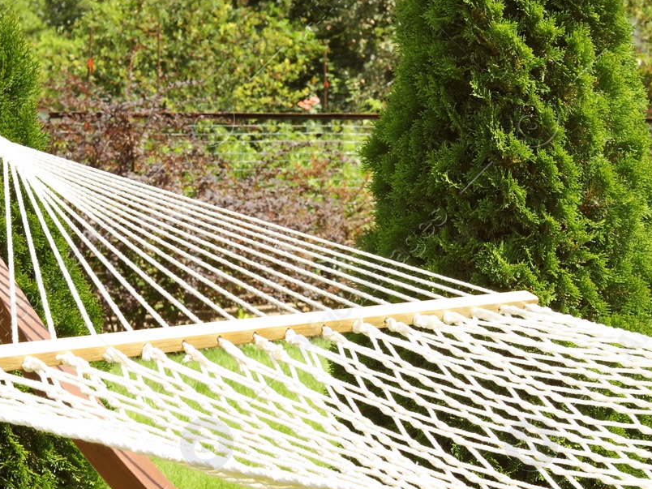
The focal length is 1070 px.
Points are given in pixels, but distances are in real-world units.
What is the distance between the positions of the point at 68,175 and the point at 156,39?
31.7 ft

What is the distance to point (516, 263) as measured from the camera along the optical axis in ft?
9.88

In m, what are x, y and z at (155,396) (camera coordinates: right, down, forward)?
(-0.29, 0.26, 1.83)

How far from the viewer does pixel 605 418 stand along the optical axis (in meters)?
3.00

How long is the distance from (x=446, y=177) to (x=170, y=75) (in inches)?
359

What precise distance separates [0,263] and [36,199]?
785mm

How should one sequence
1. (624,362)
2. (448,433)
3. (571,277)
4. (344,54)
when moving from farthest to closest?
(344,54) > (571,277) > (624,362) > (448,433)

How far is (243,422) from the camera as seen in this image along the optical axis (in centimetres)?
180

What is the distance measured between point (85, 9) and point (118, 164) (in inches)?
503

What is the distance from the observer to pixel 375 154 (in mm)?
3309

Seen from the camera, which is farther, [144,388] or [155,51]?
[155,51]

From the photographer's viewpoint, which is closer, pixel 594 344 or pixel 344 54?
pixel 594 344

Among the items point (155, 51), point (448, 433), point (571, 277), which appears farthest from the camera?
point (155, 51)

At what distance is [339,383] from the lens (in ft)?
6.66

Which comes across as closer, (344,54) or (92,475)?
(92,475)

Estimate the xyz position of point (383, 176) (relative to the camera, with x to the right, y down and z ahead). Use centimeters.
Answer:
(17, -21, 326)

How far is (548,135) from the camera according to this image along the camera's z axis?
3.03 m

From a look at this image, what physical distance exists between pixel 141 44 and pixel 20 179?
922 centimetres

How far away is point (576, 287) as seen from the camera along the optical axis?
119 inches

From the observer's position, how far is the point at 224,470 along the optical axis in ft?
4.88

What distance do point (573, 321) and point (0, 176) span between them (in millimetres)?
1720

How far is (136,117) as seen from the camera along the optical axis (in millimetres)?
6366

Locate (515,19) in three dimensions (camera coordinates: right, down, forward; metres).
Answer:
(0.54, -0.64, 3.06)
